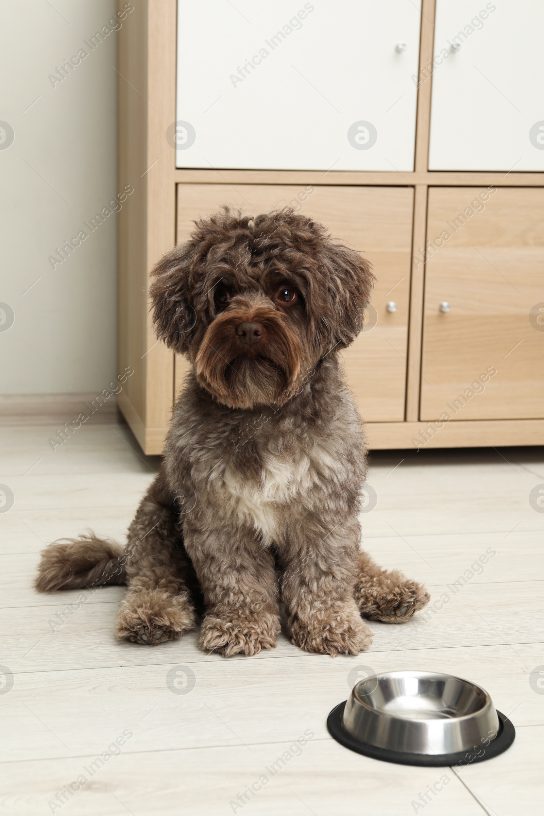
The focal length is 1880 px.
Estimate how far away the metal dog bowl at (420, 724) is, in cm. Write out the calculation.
Endpoints: (329, 715), (515, 734)
Real size ≈ 18.8 cm
Size in pixels = √((515 - 329)² + (734 - 715)²) = 187 px
Depth = focal length × real size / size in pixels = 1880 × 18.8 / 187 = 189.0 cm
